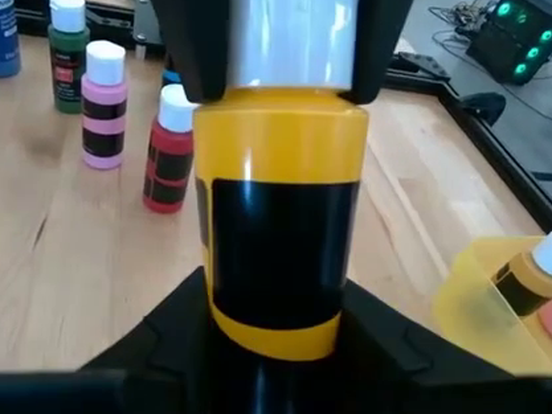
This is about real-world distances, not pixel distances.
Determine the distance from the spot at (28, 128) to the spot at (352, 314). Round it. Don't use digits.
Thirty-seven centimetres
Assess if the spot at (33, 58) is at a larger distance from the camera than the spot at (331, 156). True or false?
True
Can you measure the spot at (33, 58) to the spot at (187, 324)? Round it. Don't use digits.
Forty-seven centimetres
Which one is more in the foreground, the spot at (7, 11) or the spot at (187, 324)?
The spot at (187, 324)
The spot at (28, 128) or the spot at (352, 314): which one is nearer the camera?
The spot at (352, 314)
Where along the depth axis is the spot at (429, 69), counting from the camera? Round it. Don't use digits.
Sixty-five centimetres
Could you tell me how far apart the spot at (429, 69) and the spot at (7, 11) really are? Round it. Don't use digits.
Fifty-four centimetres
